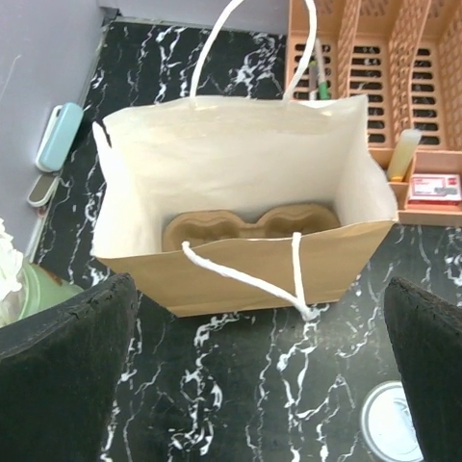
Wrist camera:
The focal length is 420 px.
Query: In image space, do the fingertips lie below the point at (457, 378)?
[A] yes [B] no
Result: B
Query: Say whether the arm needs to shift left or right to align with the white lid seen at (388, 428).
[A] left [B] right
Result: B
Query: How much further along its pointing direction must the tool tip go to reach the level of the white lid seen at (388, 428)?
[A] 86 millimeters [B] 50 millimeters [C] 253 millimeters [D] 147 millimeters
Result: B
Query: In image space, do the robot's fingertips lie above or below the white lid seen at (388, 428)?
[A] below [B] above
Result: B
